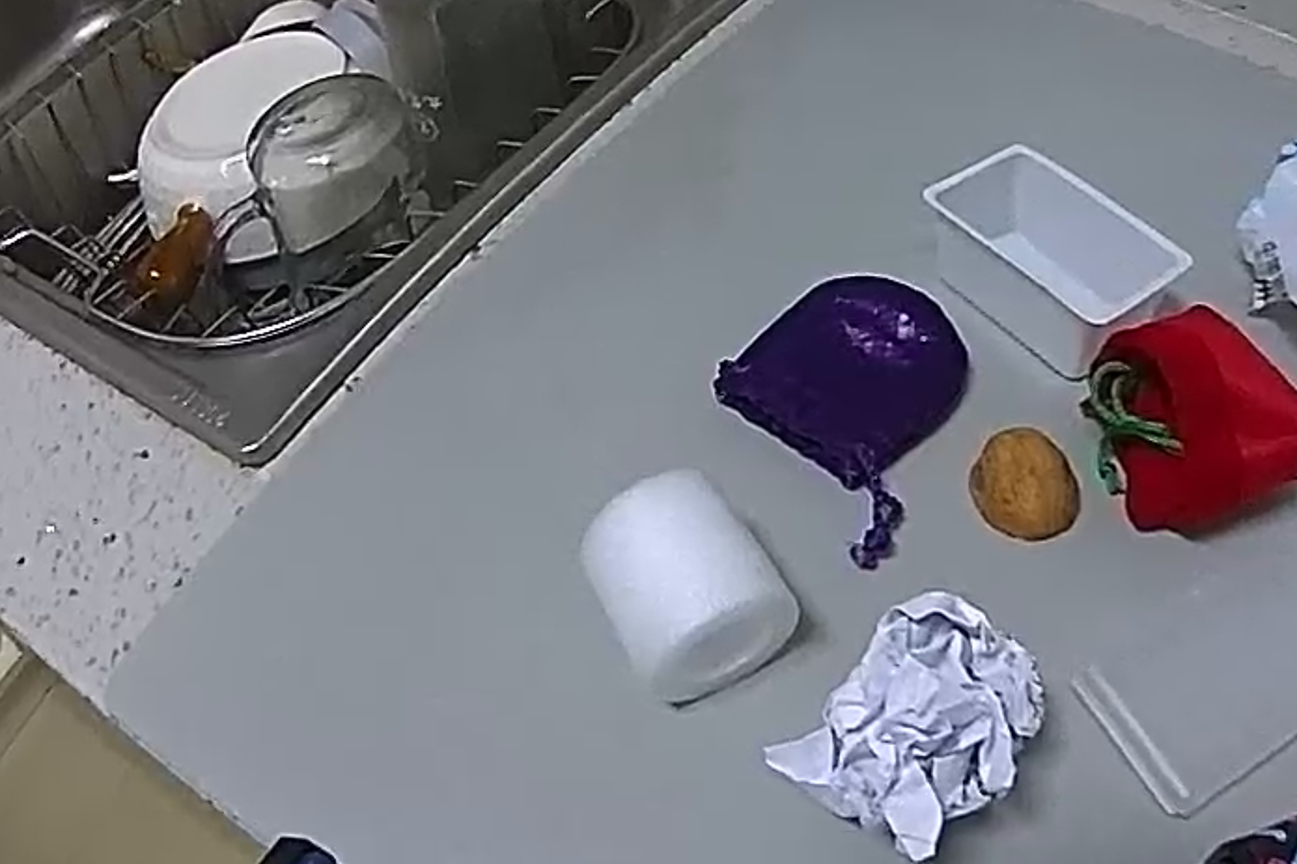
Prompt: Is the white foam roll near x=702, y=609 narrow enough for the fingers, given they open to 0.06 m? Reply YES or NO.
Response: YES

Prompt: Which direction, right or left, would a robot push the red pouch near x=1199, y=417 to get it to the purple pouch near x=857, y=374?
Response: Left

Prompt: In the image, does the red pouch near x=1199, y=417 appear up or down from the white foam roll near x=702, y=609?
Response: Up

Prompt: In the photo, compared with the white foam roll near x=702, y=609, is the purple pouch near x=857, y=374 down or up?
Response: Up

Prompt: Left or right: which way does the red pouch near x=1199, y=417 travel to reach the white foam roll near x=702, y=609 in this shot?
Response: Left

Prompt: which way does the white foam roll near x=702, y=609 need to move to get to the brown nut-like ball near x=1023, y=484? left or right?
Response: Right

